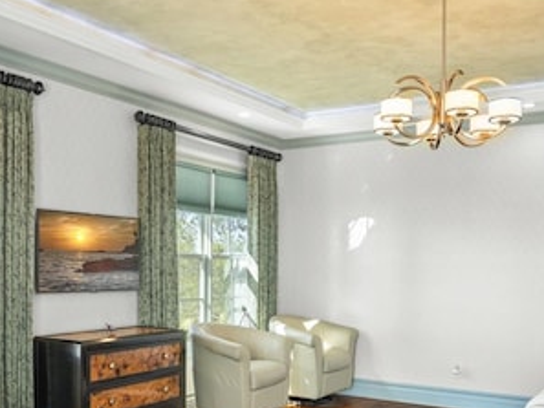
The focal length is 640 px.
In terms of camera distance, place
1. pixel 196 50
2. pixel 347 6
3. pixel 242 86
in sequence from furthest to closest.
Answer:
pixel 242 86 → pixel 196 50 → pixel 347 6

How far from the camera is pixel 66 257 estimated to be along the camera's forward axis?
4.54 meters

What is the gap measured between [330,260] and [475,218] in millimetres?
1559

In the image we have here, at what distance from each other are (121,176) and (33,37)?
4.57 feet

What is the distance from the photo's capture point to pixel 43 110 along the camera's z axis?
4515 millimetres

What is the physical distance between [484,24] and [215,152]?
2895 millimetres

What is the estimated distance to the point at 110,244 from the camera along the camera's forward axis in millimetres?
4911

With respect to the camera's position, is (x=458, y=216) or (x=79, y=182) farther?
(x=458, y=216)

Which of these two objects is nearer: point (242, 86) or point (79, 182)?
point (79, 182)

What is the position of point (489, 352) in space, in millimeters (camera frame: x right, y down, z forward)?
(2018, 1382, 5862)

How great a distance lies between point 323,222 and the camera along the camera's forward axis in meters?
6.91

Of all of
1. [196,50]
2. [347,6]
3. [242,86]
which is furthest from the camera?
[242,86]

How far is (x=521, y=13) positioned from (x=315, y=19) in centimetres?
121

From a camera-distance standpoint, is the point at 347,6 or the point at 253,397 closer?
the point at 347,6

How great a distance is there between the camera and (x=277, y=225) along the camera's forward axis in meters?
7.11

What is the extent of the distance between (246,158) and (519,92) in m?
2.65

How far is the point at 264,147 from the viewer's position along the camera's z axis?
696 centimetres

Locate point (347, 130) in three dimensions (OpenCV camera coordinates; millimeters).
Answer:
(768, -739, 6691)

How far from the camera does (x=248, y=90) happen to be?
225 inches

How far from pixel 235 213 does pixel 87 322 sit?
223 cm

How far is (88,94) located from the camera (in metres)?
4.87

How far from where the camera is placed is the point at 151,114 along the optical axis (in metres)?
5.34

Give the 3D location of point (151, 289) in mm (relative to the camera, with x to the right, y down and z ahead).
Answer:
(-990, 708, 5148)
